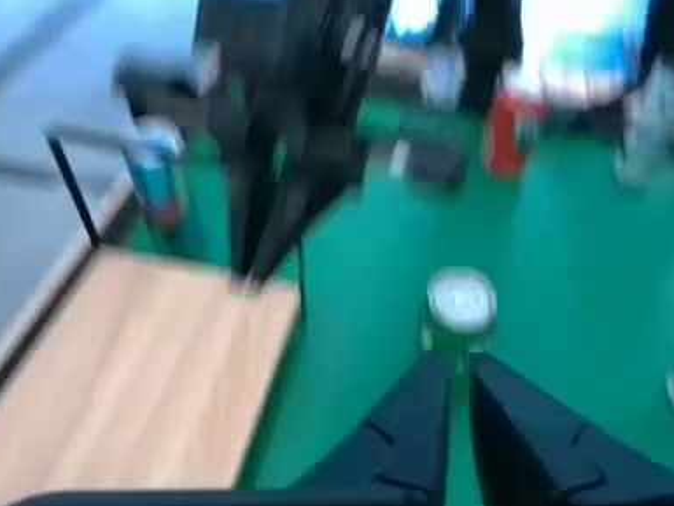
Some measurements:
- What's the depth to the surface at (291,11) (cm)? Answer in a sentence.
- The surface at (291,11) appears at a camera distance of 24.0 cm.
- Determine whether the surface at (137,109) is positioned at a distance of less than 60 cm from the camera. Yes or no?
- yes
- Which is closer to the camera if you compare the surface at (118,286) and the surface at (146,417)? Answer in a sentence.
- The nearer to the camera, of the surface at (118,286) and the surface at (146,417), is the surface at (146,417).
